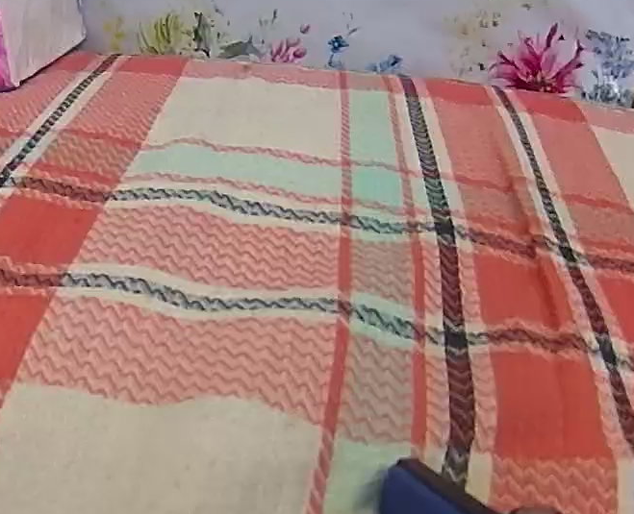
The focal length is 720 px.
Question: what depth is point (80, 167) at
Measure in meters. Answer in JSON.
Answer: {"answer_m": 0.242}

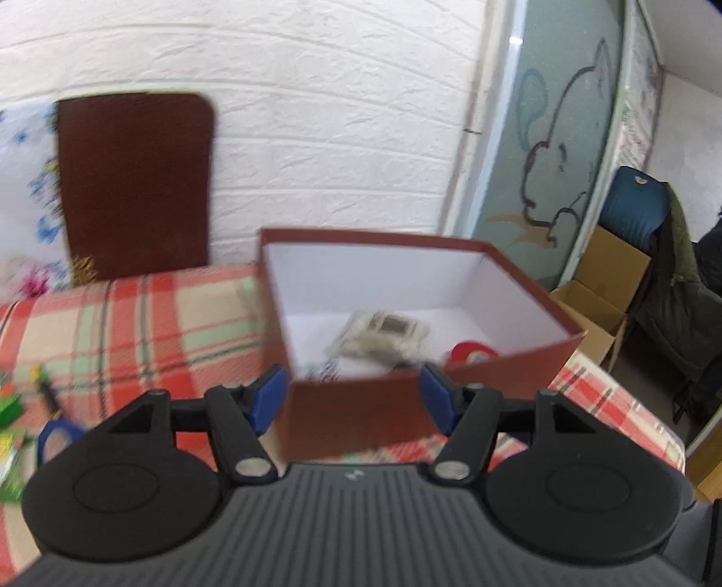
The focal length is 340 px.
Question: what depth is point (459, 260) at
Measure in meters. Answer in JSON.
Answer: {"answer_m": 0.398}

